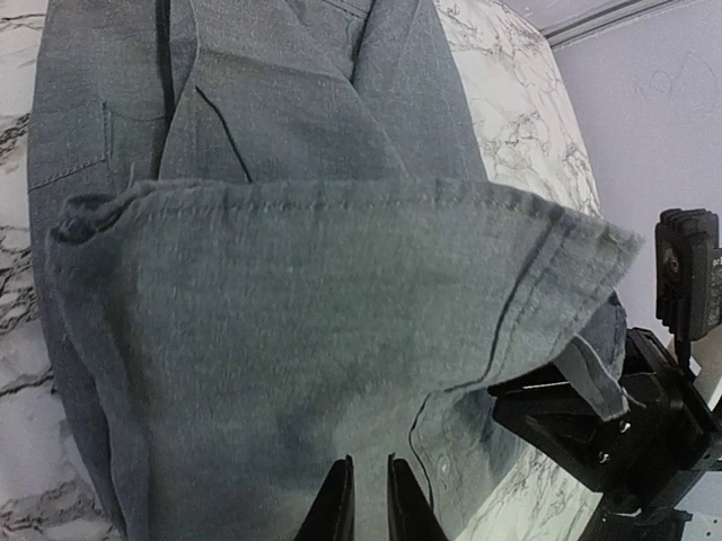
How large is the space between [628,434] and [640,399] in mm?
18

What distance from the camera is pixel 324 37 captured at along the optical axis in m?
0.177

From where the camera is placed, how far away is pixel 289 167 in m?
0.137

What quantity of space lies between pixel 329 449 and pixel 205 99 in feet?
0.449

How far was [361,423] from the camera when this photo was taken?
140mm

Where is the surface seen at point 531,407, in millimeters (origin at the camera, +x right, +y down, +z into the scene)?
(75, 59, 156)

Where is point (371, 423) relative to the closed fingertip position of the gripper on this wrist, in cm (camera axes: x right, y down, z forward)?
(0.0, 0.4, 5.0)

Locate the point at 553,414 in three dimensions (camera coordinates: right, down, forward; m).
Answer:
(0.086, 0.063, 0.154)

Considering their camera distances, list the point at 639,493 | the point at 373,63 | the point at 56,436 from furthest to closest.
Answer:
the point at 373,63
the point at 639,493
the point at 56,436

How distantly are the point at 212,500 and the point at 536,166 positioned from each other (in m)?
0.372

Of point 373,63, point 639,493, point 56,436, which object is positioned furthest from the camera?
point 373,63

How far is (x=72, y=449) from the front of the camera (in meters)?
0.094

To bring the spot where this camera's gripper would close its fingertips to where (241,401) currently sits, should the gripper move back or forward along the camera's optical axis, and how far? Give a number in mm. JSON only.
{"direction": "forward", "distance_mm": 21}

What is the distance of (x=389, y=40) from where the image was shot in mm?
187

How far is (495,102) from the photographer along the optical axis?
1.009 feet

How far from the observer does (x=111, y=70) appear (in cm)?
10.7

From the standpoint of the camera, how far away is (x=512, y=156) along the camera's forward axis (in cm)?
31.0

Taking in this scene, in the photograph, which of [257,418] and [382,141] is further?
[382,141]

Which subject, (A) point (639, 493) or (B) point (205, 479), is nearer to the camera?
(B) point (205, 479)

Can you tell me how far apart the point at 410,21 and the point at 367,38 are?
33 mm

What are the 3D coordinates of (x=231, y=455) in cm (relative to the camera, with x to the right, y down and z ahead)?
(-4.6, 6.0, 11.3)

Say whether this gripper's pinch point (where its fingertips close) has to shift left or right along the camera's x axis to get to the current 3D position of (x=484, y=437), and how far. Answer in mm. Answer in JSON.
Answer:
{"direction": "right", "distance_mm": 65}

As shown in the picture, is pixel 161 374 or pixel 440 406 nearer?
pixel 161 374

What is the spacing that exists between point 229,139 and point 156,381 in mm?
85

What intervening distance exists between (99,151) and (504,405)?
196 millimetres

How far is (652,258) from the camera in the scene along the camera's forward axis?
484 mm

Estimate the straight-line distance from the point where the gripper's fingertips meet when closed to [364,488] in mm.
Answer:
65
